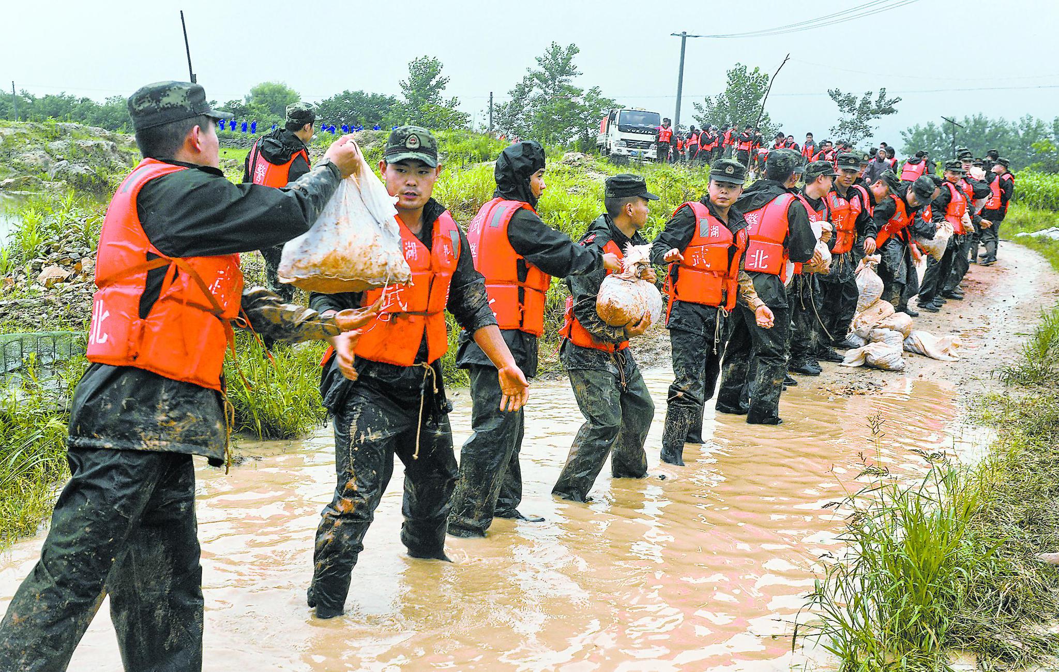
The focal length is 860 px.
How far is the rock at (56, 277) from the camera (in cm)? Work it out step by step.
Edge pixels: (39, 282), (70, 271)
True size ~ 33.0 cm
Size in the image = sqrt((70 - 39)**2 + (282 - 271)**2) = 33 px
Distance = focal length * true size / size in the image = 860 * 33.0 / 33 = 860.0 cm
